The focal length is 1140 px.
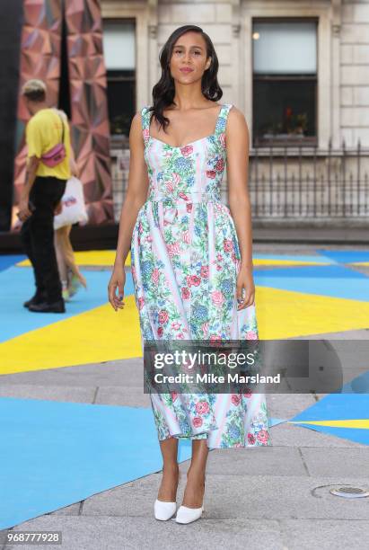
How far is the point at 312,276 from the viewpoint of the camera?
13312 millimetres

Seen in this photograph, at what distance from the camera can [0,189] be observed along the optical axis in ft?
52.9

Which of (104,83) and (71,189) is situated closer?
(71,189)

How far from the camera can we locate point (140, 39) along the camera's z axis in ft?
80.4

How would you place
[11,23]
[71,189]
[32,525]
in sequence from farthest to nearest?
[11,23] > [71,189] > [32,525]

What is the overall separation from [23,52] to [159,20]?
8758 mm

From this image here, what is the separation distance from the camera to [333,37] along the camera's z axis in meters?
24.5

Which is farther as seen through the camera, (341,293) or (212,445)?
(341,293)

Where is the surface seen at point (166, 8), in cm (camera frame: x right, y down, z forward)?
(-39, -573, 2450)

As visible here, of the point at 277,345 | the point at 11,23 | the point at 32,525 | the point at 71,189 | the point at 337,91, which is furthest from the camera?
the point at 337,91

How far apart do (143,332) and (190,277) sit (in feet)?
0.90

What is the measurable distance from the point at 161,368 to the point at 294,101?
21602mm

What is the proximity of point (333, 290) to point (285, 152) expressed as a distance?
12621 mm

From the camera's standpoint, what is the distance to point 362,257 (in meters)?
16.3

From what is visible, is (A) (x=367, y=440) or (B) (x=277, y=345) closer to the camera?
(A) (x=367, y=440)

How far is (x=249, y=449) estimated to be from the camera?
5062 millimetres

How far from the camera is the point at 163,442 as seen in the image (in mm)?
4102

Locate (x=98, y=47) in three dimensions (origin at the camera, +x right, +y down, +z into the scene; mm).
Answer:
(-1284, -3391, 16953)

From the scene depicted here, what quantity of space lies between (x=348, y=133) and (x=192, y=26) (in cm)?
2076

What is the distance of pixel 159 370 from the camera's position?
406cm

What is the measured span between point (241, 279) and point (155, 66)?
2084 cm

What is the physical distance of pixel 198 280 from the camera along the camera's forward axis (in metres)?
4.06

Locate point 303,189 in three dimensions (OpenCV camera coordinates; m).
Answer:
(2.52, -1.82, 24.19)
